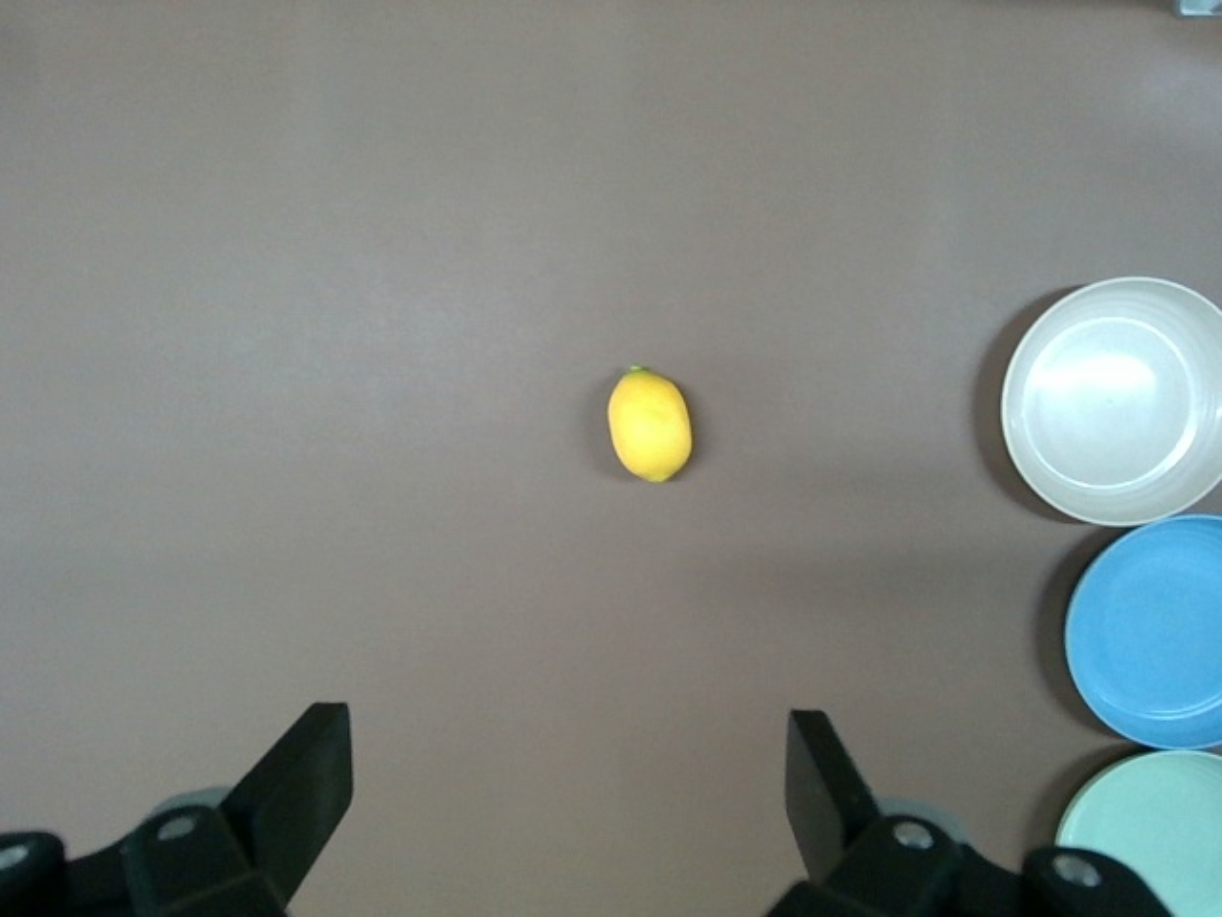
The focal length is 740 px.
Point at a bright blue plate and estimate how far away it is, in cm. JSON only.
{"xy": [1150, 631], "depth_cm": 61.4}
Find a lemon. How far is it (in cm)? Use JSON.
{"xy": [652, 423], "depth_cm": 56.0}
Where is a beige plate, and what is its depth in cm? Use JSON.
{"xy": [1117, 404], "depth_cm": 59.5}
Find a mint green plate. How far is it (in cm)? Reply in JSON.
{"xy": [1150, 837], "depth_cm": 62.9}
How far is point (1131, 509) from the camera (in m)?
0.60
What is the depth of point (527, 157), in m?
0.60
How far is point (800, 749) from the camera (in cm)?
13.8
